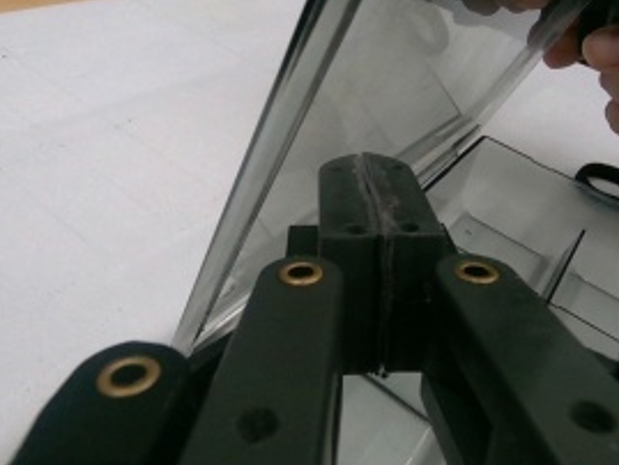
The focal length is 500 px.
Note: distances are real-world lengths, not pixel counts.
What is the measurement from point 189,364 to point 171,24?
367 mm

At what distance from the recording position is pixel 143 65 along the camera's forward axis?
0.323 metres

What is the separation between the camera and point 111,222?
217mm

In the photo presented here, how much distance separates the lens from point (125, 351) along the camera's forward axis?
6.6 cm

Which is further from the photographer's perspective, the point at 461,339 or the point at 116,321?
the point at 116,321

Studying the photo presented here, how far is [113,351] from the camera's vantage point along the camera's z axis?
0.217 ft

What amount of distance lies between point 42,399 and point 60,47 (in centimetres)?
24.8

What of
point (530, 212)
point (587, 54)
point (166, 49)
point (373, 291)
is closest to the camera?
point (373, 291)

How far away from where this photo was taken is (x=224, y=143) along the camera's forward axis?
27.4 centimetres

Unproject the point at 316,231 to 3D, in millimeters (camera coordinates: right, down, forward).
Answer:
(1, 0, 98)

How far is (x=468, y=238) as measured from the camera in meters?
0.245

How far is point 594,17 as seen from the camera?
8.25 inches

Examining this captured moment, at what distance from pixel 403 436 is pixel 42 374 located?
0.119 meters

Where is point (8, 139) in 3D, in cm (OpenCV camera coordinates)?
(-14.5, -4.5, 24.6)

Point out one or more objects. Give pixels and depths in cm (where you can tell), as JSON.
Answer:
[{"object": "lid", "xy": [399, 81]}, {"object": "box", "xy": [592, 265], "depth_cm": 23.3}]

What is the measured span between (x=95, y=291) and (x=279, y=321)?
14.4 centimetres

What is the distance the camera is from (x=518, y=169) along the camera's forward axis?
22.6cm

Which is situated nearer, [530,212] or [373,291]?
[373,291]
